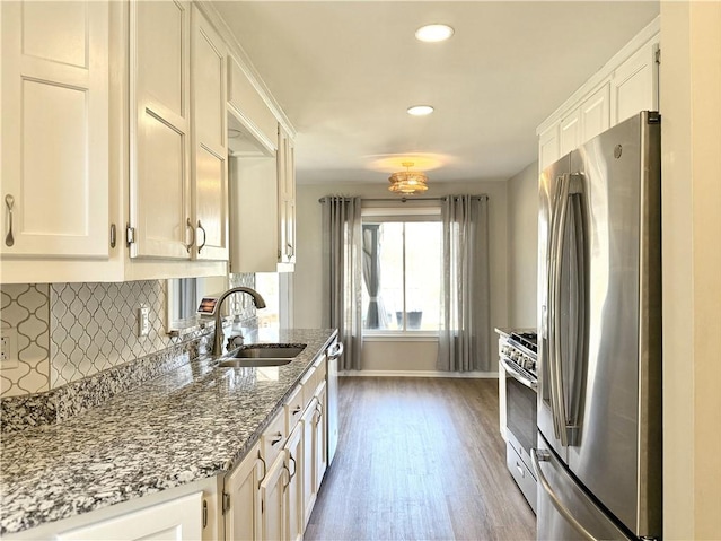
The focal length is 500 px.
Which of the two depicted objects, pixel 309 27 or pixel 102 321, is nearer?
pixel 102 321

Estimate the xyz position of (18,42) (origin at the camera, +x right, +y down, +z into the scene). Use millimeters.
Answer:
(-794, -529, 1155)

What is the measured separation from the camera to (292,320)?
21.5 ft

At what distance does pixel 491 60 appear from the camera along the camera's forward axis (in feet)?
8.24

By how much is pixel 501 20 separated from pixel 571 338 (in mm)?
1350

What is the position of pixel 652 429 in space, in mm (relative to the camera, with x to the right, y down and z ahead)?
(817, 445, 1389)

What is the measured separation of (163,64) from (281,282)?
16.0ft

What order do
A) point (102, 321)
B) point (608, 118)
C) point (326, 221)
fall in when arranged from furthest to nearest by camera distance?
point (326, 221), point (608, 118), point (102, 321)

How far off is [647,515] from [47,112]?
1916mm

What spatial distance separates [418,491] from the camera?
311 cm

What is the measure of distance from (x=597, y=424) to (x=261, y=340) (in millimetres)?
2343

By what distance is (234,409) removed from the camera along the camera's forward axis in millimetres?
1700

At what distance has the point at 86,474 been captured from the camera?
1.16 meters

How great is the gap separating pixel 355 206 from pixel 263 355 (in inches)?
140

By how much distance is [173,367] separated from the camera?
2.36 m

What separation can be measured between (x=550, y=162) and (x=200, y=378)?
2.74 metres

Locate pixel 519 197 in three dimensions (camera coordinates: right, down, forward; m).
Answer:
(1.85, -0.85, 5.78)

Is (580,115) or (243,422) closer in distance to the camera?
(243,422)

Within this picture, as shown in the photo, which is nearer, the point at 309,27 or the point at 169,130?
the point at 169,130

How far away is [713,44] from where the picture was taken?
118cm

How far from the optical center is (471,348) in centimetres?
632

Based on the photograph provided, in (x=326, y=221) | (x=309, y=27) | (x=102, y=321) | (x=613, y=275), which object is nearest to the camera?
(x=613, y=275)

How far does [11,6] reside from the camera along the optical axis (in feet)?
3.72
